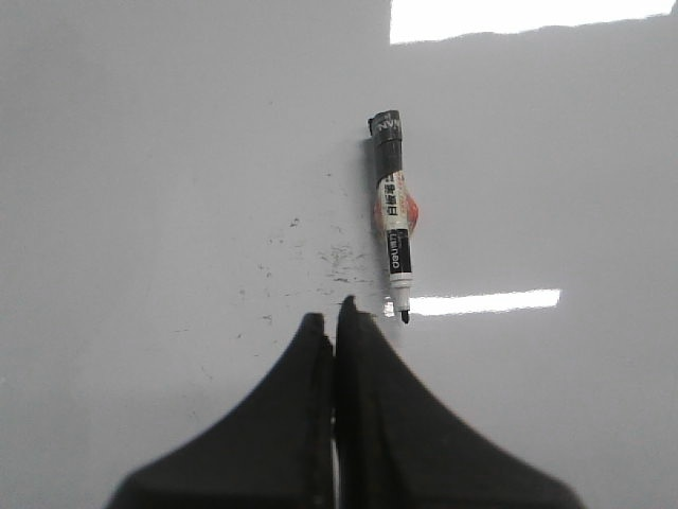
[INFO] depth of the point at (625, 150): 358 millimeters.
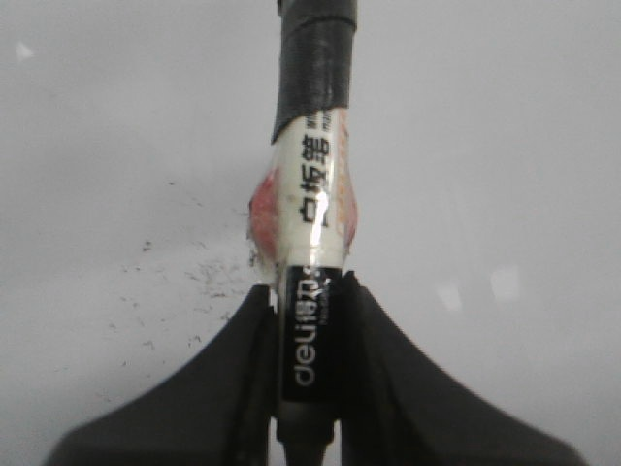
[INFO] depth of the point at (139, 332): 292 millimeters.
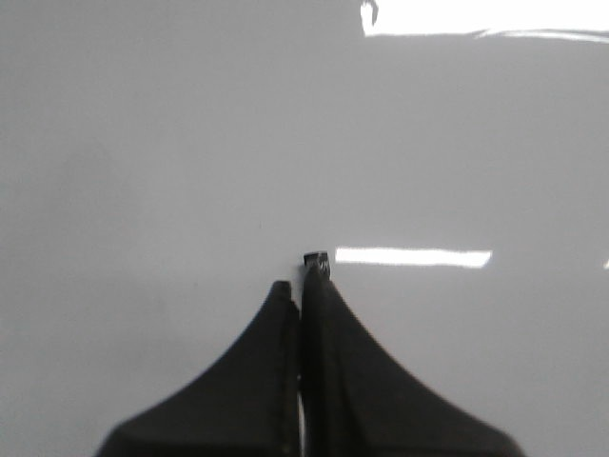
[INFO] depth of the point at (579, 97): 437 millimeters.
